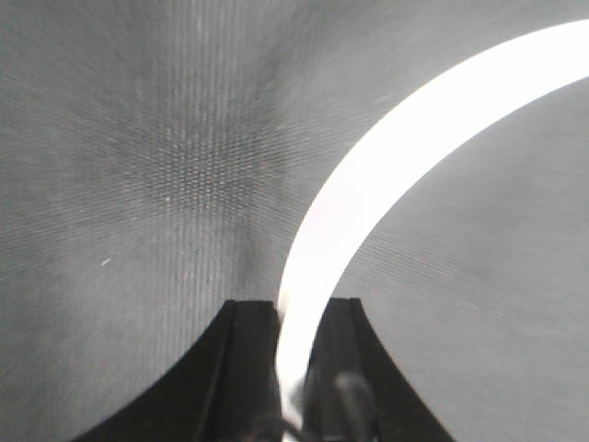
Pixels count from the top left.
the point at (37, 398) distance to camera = 0.199 meters
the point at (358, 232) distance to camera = 0.095 meters
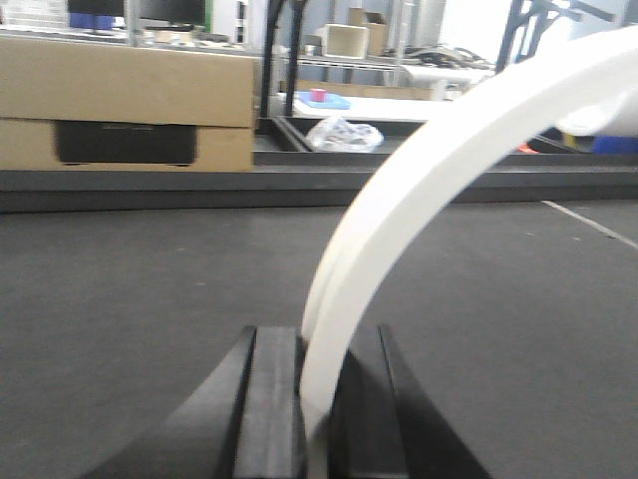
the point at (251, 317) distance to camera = 0.643 meters
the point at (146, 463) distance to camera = 0.068 meters
